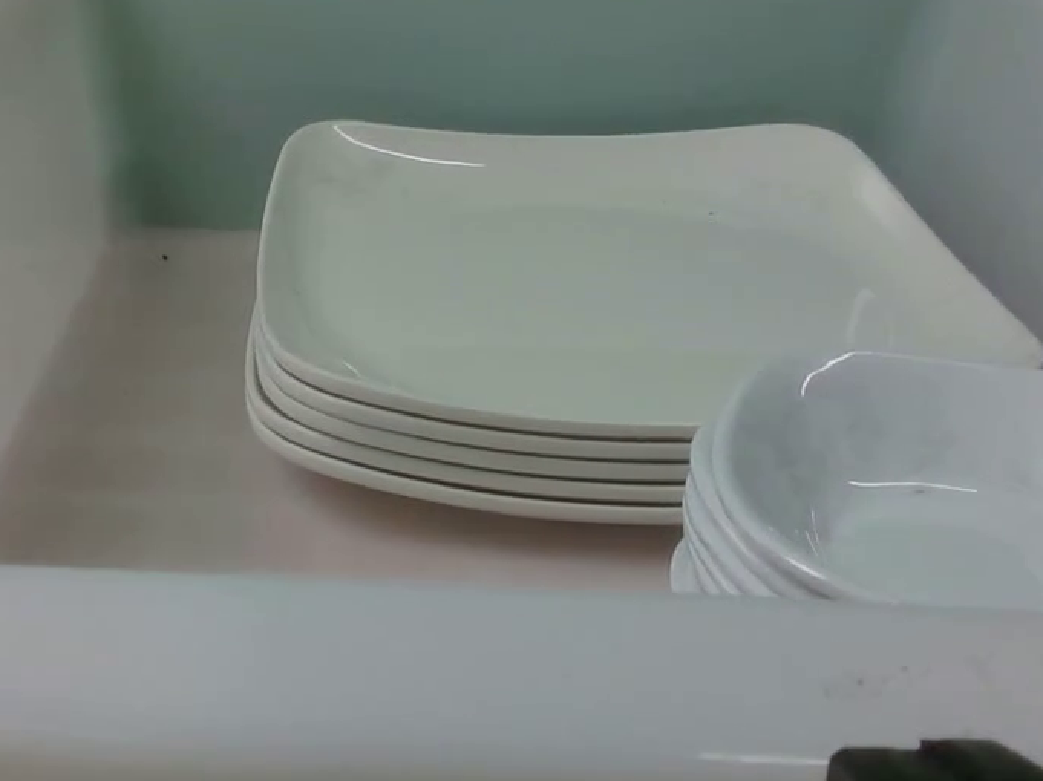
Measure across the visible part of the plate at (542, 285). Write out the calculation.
Actual span ≈ 23.5 cm
Edge pixels: (258, 279), (980, 284)
Span in pixels = sqrt((980 - 258)^2 + (284 - 279)^2) = 722 px
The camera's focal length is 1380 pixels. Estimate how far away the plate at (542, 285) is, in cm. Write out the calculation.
Depth = focal length * actual span / span in pixels = 1380 * 23.5 / 722 = 44.9 cm
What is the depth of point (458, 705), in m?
0.131
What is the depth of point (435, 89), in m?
0.560
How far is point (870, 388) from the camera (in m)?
0.342
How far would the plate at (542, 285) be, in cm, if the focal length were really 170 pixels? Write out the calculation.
Depth = focal length * actual span / span in pixels = 170 * 23.5 / 722 = 5.5 cm
